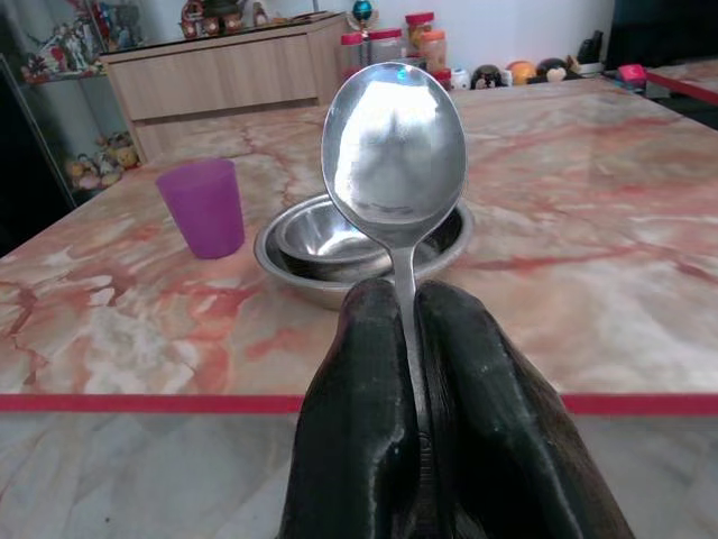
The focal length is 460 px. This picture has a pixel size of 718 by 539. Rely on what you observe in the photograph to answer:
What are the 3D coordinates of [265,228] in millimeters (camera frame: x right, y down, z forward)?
(-78, -32, 384)

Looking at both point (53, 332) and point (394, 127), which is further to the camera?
point (53, 332)

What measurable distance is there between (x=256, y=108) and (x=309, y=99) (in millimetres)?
145

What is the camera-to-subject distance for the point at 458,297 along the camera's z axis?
0.276 feet

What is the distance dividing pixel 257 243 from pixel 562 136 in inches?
19.48

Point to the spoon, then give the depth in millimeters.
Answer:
[394,146], 127 millimeters

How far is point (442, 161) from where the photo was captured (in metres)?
0.127

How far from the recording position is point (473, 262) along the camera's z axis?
380 millimetres

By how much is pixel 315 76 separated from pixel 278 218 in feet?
2.812

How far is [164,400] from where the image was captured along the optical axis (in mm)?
296

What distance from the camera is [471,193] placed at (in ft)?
1.658

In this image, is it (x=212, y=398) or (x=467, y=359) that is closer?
(x=467, y=359)

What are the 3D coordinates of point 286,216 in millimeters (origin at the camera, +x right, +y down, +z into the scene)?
(-63, -44, 405)

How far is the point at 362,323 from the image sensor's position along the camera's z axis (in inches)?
2.95

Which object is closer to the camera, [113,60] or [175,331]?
[175,331]

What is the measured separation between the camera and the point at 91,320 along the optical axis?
1.255 feet

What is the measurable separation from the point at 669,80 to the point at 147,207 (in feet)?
3.229

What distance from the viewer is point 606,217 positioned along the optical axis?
42.0 cm
